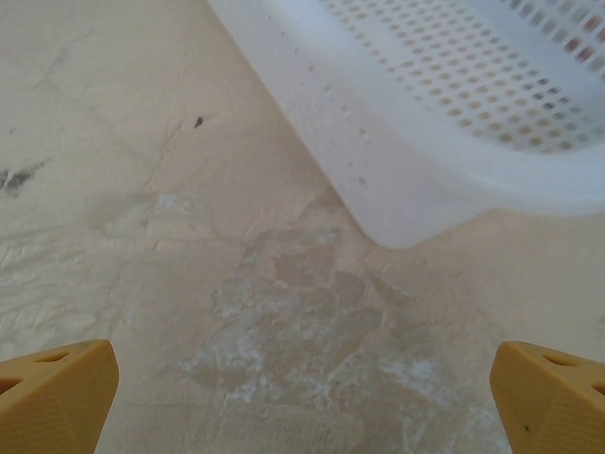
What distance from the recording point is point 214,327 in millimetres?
153

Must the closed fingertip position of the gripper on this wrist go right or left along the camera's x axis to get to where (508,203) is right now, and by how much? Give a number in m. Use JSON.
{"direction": "right", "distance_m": 0.039}

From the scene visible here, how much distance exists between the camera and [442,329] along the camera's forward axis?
16.1cm

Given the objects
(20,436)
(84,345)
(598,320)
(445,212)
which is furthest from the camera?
(598,320)

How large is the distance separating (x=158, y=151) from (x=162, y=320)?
0.298 feet

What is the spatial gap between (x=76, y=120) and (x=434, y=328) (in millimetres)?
212

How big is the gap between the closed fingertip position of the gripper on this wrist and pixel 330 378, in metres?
0.061

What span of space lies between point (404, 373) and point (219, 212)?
10.9 centimetres

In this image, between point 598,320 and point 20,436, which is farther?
point 598,320

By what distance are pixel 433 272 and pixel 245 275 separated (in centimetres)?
8.8

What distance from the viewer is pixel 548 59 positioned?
0.252m

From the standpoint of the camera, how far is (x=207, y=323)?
15.4cm

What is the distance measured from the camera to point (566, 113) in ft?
0.770

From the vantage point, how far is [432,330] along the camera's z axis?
0.161m

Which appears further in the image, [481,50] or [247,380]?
[481,50]

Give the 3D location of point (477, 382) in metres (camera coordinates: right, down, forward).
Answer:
(0.073, 0.065, 0.151)

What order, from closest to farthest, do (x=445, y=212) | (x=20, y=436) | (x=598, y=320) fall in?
(x=20, y=436) < (x=445, y=212) < (x=598, y=320)

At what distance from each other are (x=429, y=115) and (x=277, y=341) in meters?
0.110

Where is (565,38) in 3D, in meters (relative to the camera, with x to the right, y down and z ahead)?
(0.177, -0.124, 0.246)

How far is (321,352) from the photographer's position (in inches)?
5.98

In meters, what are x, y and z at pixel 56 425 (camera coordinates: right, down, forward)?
(-0.049, 0.040, 0.074)

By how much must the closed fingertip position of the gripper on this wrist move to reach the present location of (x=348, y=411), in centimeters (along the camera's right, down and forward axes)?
(1.8, 3.8, 4.8)

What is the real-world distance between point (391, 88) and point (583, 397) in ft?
0.223

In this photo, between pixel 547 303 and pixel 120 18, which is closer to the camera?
pixel 547 303

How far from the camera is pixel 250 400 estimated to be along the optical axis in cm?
14.0

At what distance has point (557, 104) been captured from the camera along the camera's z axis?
0.240 meters

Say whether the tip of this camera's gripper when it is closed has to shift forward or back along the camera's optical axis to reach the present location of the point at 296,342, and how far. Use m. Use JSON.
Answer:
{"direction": "forward", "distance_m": 0.059}
